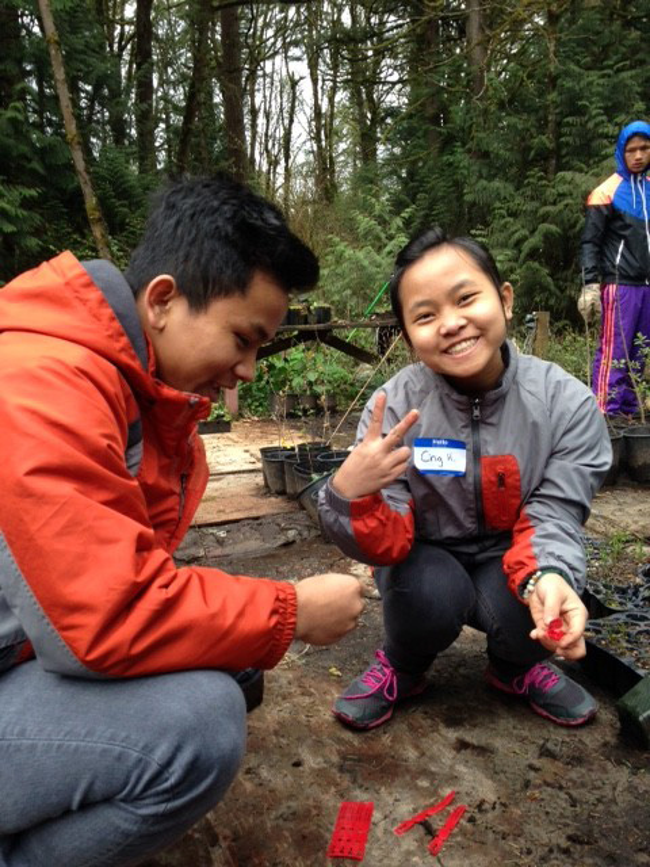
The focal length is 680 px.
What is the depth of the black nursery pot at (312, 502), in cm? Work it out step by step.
Edges: (326, 472), (315, 524)
Physical size ≈ 26.5 cm
Size in the image = √((326 − 315)² + (524 − 472)²) = 53 px
Distance = focal length × physical size / size in the image = 680 × 26.5 / 53 = 340.0 cm
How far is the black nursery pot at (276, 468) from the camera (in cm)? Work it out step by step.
Edges: (277, 446), (277, 495)
Physical size ≈ 28.5 cm
Size in the image = 495 − 446 = 49 px
Distance = focal length × physical size / size in the image = 680 × 28.5 / 49 = 395.5 cm
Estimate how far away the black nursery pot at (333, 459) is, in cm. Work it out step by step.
Edges: (313, 469), (350, 452)
Physical size ≈ 21.9 cm
Size in the image = √((350 − 313)² + (469 − 452)²) = 41 px
Distance = focal length × physical size / size in the image = 680 × 21.9 / 41 = 363.2 cm
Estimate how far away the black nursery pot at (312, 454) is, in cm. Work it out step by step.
Edges: (295, 448), (330, 448)
Physical size ≈ 20.4 cm
Size in the image = 330 − 295 = 35 px
Distance = focal length × physical size / size in the image = 680 × 20.4 / 35 = 396.3 cm
